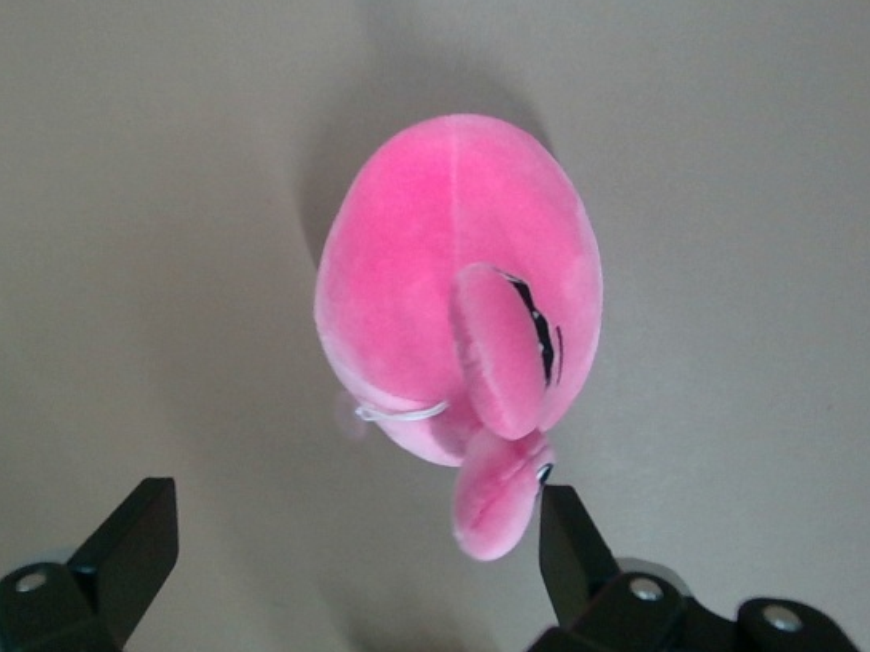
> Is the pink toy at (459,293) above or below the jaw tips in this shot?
above
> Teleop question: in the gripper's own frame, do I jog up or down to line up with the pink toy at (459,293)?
up
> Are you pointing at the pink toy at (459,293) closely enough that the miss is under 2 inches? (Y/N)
N
